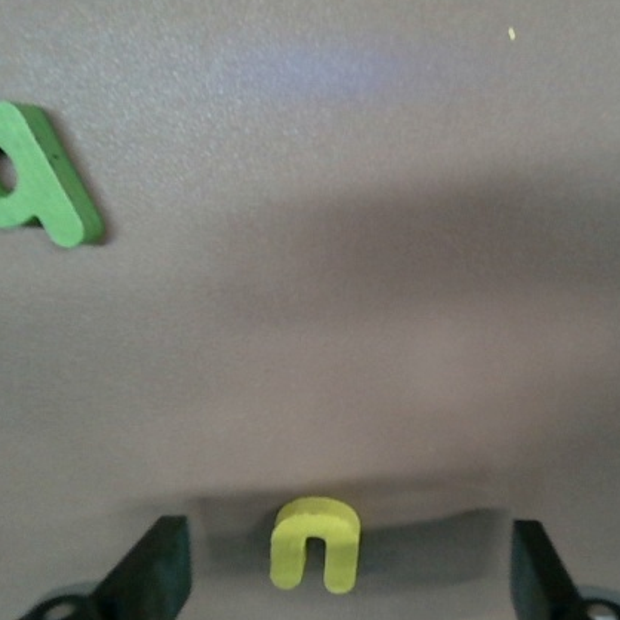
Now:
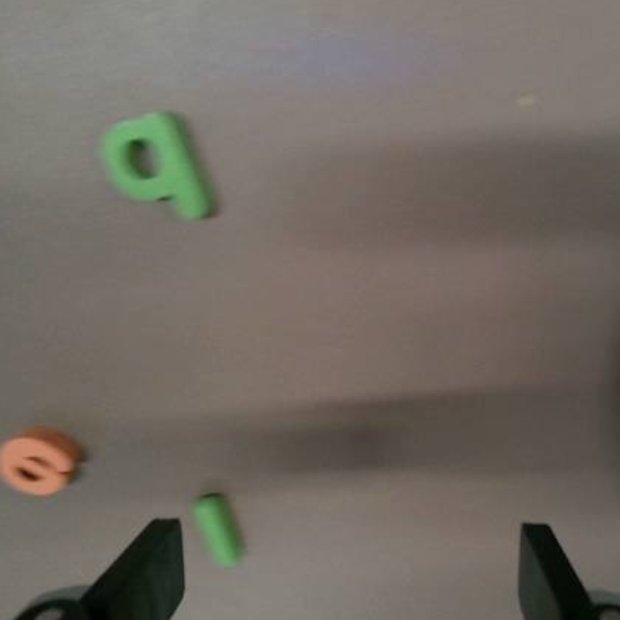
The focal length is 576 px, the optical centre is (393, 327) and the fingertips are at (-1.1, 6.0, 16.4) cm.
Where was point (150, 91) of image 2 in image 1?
[4, 75]
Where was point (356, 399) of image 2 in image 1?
[334, 481]
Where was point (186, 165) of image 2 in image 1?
[52, 171]
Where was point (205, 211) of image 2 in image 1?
[89, 235]
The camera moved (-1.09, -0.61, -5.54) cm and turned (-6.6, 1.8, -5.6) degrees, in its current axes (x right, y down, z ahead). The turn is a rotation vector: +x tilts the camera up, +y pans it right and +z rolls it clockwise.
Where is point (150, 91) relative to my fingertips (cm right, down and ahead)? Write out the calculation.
Match in image 1: (4, 75)
Lens distortion: small
Corrected for the turn = (4, 75) rotated by (6.6, -1.8, 5.6) degrees = (-17, -58)
Shift in x = -17 - 150 = -167 px
Pixels from centre = -17 - 393 = -410 px
Depth = (focal length · move right - pixels from centre · move ahead) / shift = (576 · (-1.09) - (-410) · (-5.54)) / (-167) = (-627.84 - 2271.4) / (-167) = -2899.24 / (-167) = 17.4 cm
Right of the camera = (x - centre x) · depth / focal length = (150 - 393) · 17.4 / 576 = -7.3 cm
Down from the camera = (y - centre y) · depth / focal length = (91 - 327) · 17.4 / 576 = -7.1 cm
From the fingertips = (right, down, depth) - fingertips = (-7.3, -7.1, 17.4) - (-1.1, 6.0, 16.4) = (-6.2, -13.1, 1.0) cm
Between the fingers? no
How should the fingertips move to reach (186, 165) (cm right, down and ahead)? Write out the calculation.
Match in image 1: (52, 171)
Lens distortion: small
Corrected for the turn = (52, 171) rotated by (6.6, -1.8, 5.6) degrees = (33, 57)
Shift in x = 33 - 186 = -153 px
Pixels from centre = 33 - 393 = -360 px
Depth = (focal length · move right - pixels from centre · move ahead) / shift = (576 · (-1.09) - (-360) · (-5.54)) / (-153) = (-627.84 - 1994.4) / (-153) = -2622.24 / (-153) = 17.1 cm
Right of the camera = (x - centre x) · depth / focal length = (186 - 393) · 17.1 / 576 = -6.1 cm
Down from the camera = (y - centre y) · depth / focal length = (165 - 327) · 17.1 / 576 = -4.8 cm
From the fingertips = (right, down, depth) - fingertips = (-6.1, -4.8, 17.1) - (-1.1, 6.0, 16.4) = (-5.0, -10.8, 0.7) cm
Between the fingers? no
